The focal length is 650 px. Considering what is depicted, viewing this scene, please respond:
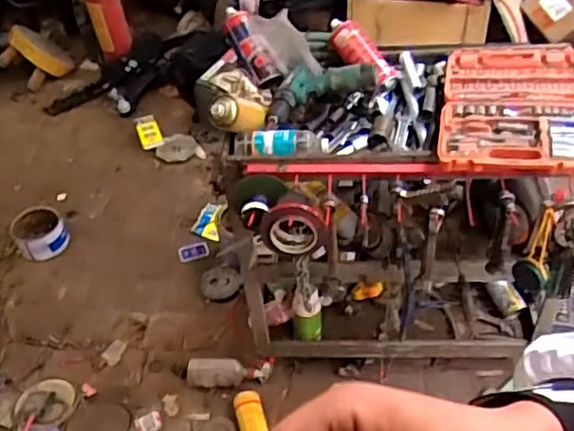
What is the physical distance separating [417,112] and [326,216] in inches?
12.92

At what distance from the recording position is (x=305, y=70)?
126.6 centimetres

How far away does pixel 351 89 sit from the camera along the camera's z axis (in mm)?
1270

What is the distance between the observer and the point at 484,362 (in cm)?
169.2

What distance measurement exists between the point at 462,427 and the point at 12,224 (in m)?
2.009

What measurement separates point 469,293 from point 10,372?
4.031ft

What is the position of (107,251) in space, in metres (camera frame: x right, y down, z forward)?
(-0.588, 0.118, 2.154)

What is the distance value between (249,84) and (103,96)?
4.420ft

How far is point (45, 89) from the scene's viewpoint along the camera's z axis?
8.316 feet

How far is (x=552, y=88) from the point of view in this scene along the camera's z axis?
47.83 inches

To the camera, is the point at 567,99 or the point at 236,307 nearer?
the point at 567,99

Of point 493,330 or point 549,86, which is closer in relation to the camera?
point 549,86

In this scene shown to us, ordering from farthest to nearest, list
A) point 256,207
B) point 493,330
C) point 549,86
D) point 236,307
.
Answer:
point 236,307 → point 493,330 → point 549,86 → point 256,207

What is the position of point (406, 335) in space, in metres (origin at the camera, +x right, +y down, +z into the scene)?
(0.303, 0.303, 1.638)

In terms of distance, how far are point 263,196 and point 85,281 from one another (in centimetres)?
97.2

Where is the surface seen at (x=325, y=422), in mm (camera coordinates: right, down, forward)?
(16, 86, 268)

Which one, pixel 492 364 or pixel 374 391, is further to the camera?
pixel 492 364

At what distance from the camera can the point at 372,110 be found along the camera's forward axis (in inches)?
50.84

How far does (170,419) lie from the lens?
5.379ft

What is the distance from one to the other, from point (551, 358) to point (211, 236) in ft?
5.721

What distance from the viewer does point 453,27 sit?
2.294 meters

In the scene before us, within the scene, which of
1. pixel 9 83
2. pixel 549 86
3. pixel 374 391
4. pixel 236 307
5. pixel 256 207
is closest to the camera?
pixel 374 391

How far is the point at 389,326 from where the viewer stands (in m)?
1.670
